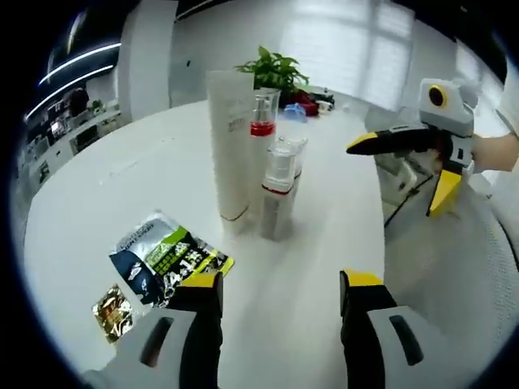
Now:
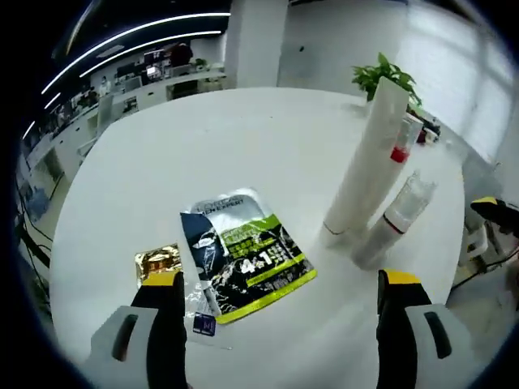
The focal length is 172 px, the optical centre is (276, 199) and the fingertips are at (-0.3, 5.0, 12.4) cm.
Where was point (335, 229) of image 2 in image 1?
[230, 216]
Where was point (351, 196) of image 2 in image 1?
[227, 181]
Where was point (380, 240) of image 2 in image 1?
[271, 208]
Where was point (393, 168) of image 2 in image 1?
[260, 143]
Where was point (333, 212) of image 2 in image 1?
[221, 203]
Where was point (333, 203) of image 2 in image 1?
[219, 194]
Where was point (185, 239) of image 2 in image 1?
[120, 276]
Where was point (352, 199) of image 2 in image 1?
[229, 183]
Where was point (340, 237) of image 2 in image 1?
[242, 221]
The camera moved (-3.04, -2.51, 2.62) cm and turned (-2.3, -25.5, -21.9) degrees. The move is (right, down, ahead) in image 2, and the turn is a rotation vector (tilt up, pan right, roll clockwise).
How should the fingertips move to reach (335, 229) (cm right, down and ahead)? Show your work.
In image 1: (230, 216)
Lens distortion: too large to triangulate
Depth ~ 17.4 cm
Right of the camera ~ 6.3 cm
Down from the camera ~ 3.2 cm
Offset = (right, down, depth) - fingertips = (6.3, 3.2, 17.4) - (-0.3, 5.0, 12.4) = (6.6, -1.8, 5.0) cm
Between the fingers? no
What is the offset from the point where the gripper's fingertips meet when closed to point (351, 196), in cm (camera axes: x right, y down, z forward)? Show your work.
In image 1: (227, 181)
Lens distortion: too large to triangulate
Depth ~ 14.0 cm
Right of the camera ~ 6.6 cm
Down from the camera ~ -0.3 cm
Offset = (right, down, depth) - fingertips = (6.6, -0.3, 14.0) - (-0.3, 5.0, 12.4) = (6.9, -5.3, 1.6) cm
Between the fingers? no
